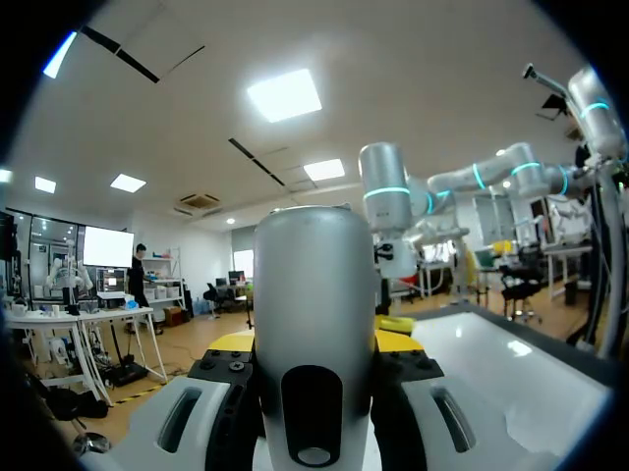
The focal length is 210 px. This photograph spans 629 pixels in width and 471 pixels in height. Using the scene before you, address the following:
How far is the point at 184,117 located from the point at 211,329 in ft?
11.47

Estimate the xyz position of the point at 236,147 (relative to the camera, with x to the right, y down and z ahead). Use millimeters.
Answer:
(-1088, -1248, 2370)

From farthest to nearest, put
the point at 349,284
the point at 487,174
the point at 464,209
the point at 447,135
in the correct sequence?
1. the point at 464,209
2. the point at 447,135
3. the point at 487,174
4. the point at 349,284

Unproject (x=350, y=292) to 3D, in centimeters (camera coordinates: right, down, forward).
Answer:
(1.2, 1.9, 7.7)

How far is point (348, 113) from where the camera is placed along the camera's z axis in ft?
6.67

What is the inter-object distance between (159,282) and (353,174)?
4591mm

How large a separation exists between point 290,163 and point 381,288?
9.913ft

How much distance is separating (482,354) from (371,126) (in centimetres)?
264.5

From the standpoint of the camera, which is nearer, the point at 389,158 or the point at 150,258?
the point at 389,158

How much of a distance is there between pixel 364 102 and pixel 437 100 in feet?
2.94

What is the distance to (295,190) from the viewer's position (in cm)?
416.3

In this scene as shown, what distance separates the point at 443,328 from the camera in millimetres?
521

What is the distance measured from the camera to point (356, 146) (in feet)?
9.10

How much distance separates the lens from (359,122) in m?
2.20

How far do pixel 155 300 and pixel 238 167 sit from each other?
3110mm

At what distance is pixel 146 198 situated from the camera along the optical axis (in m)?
2.97

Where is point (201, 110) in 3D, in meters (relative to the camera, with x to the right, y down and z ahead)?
(-1.204, -1.361, 1.561)

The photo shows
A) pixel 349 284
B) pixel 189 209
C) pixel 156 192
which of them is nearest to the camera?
pixel 349 284

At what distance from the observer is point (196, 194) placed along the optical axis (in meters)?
3.45

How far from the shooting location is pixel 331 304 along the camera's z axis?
0.241 ft

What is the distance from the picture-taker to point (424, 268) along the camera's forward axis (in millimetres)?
4386

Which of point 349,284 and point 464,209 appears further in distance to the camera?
point 464,209

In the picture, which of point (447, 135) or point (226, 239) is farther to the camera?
point (226, 239)
